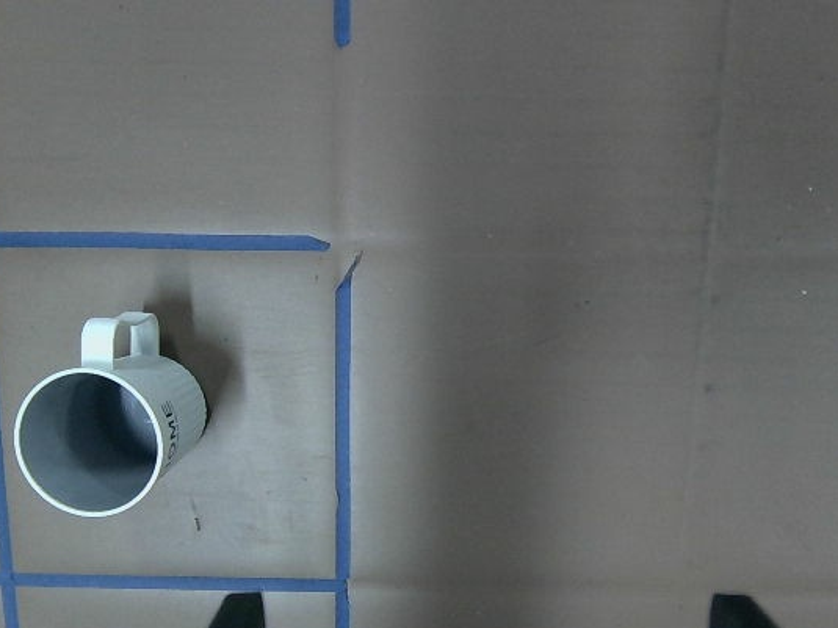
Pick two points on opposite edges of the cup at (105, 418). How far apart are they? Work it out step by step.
Real size ≈ 10.8 cm
Edge pixels: (36, 490), (164, 358)
Apparent size = √((164 - 36)² + (490 - 358)²) = 184 px
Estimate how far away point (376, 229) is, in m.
0.470
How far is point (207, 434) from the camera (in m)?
0.498
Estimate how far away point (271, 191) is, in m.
0.466
